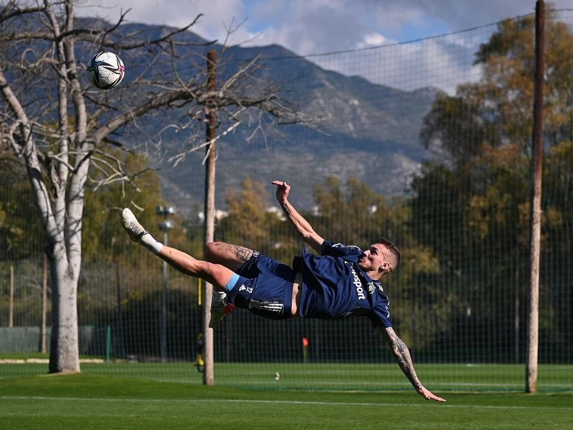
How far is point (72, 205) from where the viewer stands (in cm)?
2285

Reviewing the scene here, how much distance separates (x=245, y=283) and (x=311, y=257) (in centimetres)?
75

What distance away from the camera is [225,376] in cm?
3145

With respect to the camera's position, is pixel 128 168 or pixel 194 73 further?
pixel 128 168

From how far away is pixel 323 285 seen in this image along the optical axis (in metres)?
9.03

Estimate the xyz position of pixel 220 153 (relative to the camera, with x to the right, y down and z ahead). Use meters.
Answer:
(-1.81, -1.68, 25.09)

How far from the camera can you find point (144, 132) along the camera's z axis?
2401 centimetres

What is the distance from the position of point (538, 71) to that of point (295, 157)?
2211 centimetres

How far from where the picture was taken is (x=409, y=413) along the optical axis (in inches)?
547

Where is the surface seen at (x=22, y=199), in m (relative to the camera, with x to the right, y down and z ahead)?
(-9.54, -0.55, 33.11)

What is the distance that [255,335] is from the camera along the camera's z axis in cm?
3681

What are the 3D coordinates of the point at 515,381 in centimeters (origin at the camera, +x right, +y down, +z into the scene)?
(634, 462, 2537)

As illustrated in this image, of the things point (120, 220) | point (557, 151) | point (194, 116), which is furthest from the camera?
point (557, 151)

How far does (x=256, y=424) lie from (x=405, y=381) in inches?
635

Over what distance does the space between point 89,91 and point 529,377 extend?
12.7 metres

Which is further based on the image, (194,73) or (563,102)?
(563,102)

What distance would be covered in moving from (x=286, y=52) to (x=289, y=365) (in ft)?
51.2

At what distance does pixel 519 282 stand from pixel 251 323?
10716 mm

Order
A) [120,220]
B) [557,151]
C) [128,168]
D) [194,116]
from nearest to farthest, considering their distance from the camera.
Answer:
[120,220] → [194,116] → [557,151] → [128,168]

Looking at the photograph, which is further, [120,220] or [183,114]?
[183,114]

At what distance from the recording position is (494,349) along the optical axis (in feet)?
111

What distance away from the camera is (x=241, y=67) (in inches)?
924

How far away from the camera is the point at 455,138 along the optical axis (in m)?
34.0
